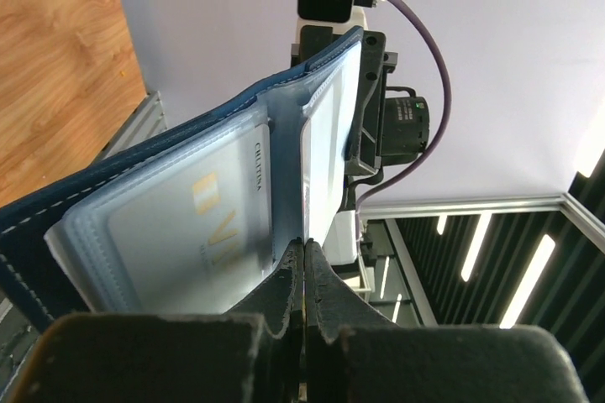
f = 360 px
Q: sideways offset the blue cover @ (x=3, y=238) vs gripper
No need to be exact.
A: left: 68mm
